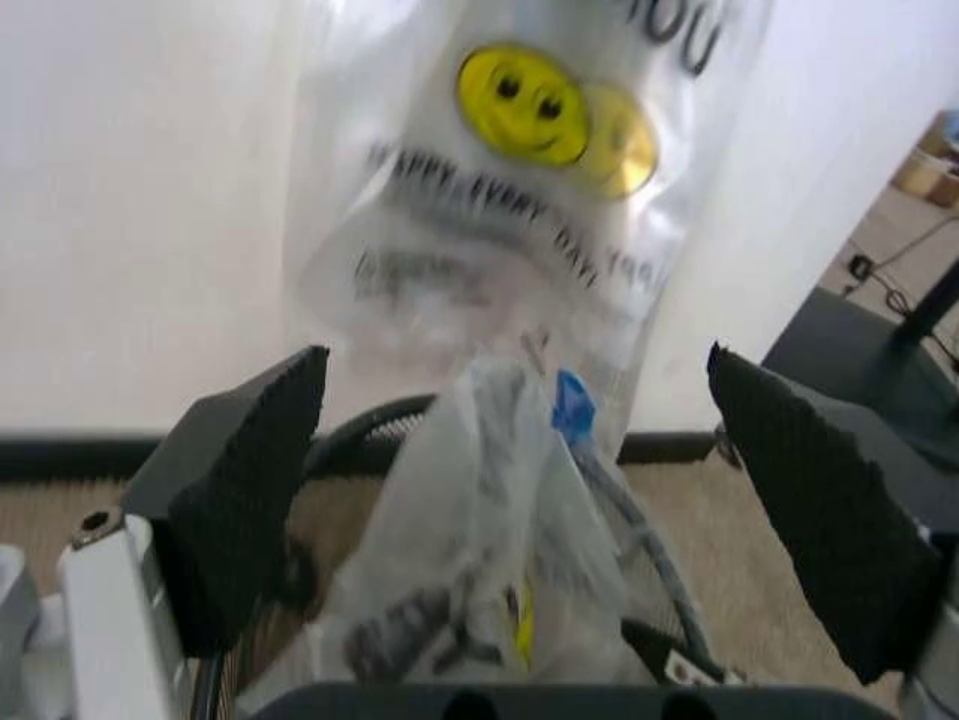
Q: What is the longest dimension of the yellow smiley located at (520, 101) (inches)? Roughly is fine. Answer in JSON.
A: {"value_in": 4}
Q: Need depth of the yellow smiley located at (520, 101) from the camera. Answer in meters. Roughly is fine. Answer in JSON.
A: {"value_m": 0.37}
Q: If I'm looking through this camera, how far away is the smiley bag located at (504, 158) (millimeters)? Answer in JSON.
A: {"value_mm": 386}
